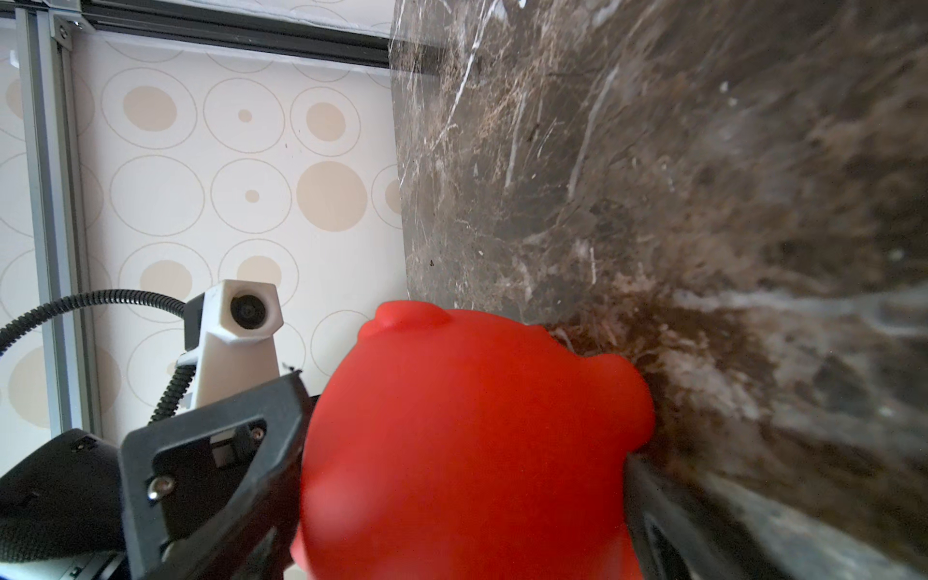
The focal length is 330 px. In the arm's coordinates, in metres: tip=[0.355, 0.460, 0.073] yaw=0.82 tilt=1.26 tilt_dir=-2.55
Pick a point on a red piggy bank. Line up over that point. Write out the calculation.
Red piggy bank: pixel (471, 438)
Spot straight below the gripper: (621, 433)
Error right in the picture ≈ 0.011 m (measured parallel to the ground, though from here the point appears left of the landing spot)
Error up in the picture ≈ 0.020 m
Picture right, in the arm's axes = (cos(yaw), sin(yaw)) = (cos(0.82), sin(0.82)) = (0.682, 0.731)
Picture up, in the arm's axes = (-sin(yaw), cos(yaw)) = (-0.731, 0.682)
Move = error right · picture right + error up · picture up = 0.011 · (0.682, 0.731) + 0.020 · (-0.731, 0.682) = (-0.007, 0.022) m
Goal = tip + move = (0.355, 0.460) + (-0.007, 0.022) = (0.348, 0.482) m
Distance to move = √((-0.007)² + 0.022²) = 0.023 m
Lined up before the move (within 0.02 m)? 0.023 ≥ 0.02, so no
